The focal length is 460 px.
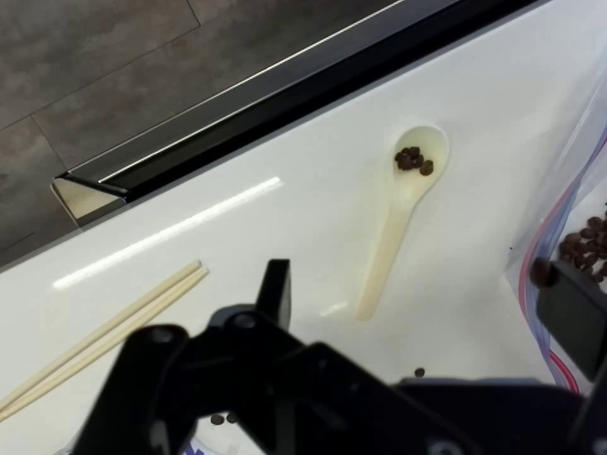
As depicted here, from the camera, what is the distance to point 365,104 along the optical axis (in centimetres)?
29.2

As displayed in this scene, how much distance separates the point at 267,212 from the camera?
12.48 inches

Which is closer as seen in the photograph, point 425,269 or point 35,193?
point 425,269

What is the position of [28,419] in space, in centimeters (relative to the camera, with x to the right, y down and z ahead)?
(-21.4, 15.0, 37.3)

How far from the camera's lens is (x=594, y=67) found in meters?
0.286

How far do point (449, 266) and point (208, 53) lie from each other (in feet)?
3.178

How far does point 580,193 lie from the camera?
313 mm

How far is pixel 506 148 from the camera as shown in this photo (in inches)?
11.88

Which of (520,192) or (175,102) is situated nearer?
(520,192)

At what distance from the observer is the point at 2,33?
1109 millimetres

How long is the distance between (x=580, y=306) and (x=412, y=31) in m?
0.254

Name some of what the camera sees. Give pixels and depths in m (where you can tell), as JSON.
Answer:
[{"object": "blurred dark bean", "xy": [540, 273]}, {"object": "spoon", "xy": [394, 234], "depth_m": 0.320}]

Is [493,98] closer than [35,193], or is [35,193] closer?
[493,98]

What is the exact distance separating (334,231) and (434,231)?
70 millimetres

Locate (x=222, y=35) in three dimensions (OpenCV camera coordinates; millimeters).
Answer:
(-190, -456, 1111)

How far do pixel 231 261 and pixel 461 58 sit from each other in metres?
0.202

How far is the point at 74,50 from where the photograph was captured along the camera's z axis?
1119 mm

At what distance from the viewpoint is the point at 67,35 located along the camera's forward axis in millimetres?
1109
